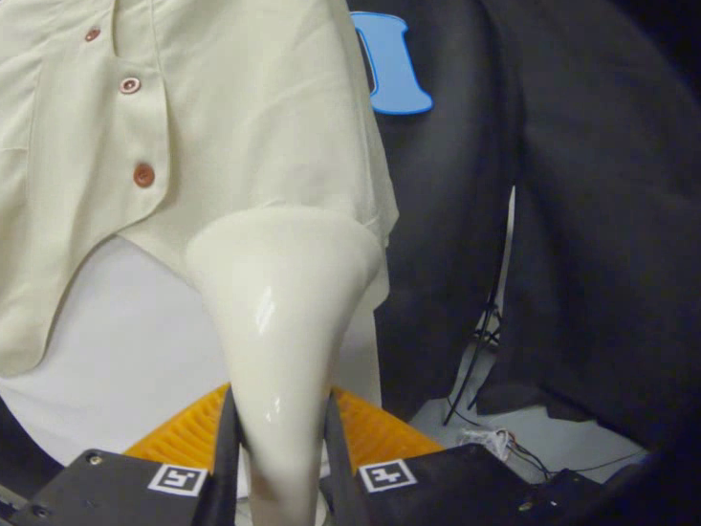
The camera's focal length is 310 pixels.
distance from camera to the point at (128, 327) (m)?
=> 0.150 m
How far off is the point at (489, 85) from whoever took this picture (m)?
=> 0.557 m
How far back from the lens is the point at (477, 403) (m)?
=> 1.150 m
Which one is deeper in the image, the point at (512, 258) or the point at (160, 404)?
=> The point at (512, 258)
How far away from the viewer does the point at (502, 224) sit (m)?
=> 0.721 m
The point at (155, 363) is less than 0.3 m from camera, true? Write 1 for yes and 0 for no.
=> 1
